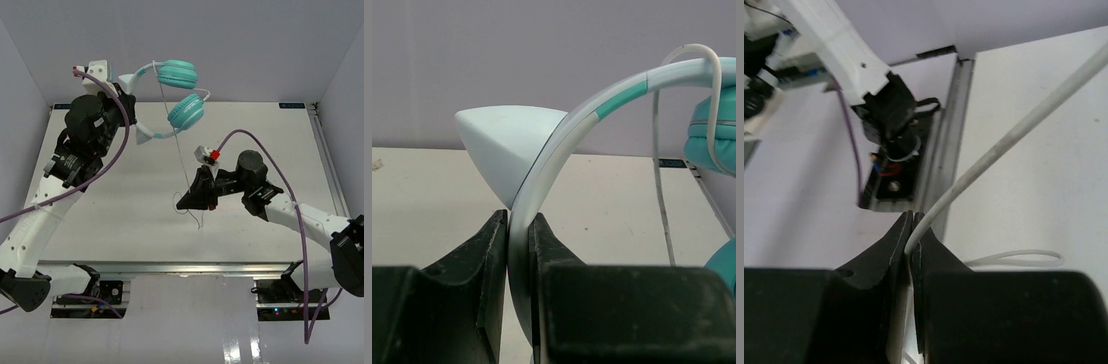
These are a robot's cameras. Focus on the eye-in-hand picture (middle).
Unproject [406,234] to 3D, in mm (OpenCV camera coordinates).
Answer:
(-277, 98, 537)

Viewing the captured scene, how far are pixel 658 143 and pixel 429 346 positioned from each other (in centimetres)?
83.7

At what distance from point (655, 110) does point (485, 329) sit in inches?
28.50

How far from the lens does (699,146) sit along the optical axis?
14.0 cm

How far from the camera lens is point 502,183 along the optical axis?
0.132 metres

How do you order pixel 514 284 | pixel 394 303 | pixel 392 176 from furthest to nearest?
pixel 392 176 → pixel 514 284 → pixel 394 303

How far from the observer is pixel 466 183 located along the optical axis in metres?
0.641

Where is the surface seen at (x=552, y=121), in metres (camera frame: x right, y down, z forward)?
(-0.001, -0.026, 0.128)

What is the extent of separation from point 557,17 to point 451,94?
0.800 ft

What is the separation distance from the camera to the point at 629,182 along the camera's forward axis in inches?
31.27

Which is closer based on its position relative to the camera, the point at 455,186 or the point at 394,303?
the point at 394,303

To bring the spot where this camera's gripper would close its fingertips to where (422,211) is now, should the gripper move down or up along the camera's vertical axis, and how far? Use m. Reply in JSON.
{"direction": "down", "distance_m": 0.040}

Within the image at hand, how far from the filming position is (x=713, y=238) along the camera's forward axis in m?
0.766

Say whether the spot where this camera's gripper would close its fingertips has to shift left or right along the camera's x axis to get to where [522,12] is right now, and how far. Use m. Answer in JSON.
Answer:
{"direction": "left", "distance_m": 0.034}

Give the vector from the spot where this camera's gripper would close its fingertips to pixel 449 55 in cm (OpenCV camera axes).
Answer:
(-16.7, -24.1, 36.4)

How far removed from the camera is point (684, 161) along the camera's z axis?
936 mm

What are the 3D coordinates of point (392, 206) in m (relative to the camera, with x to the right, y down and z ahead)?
(-0.317, 0.048, 0.559)

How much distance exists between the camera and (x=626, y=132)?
783 millimetres

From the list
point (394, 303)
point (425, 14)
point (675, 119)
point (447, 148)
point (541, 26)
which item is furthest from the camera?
point (675, 119)

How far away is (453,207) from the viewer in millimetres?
598

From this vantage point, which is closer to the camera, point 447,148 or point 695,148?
point 695,148

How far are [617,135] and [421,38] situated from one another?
50.4 cm

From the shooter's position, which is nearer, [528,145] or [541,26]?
[528,145]

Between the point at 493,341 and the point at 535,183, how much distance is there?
6.0 centimetres

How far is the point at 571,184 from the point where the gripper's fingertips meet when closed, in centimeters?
58.4

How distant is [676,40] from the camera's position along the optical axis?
0.589m

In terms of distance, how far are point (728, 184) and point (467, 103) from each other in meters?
0.734
